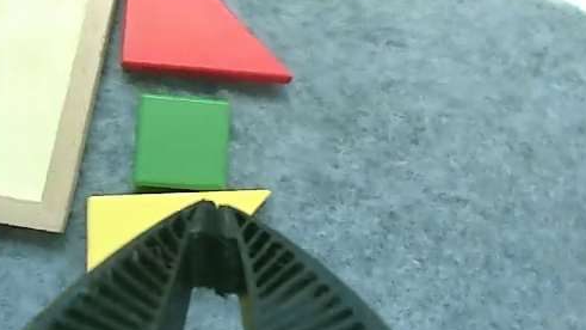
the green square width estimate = 35 mm
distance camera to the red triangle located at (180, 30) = 217 mm
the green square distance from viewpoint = 208 mm
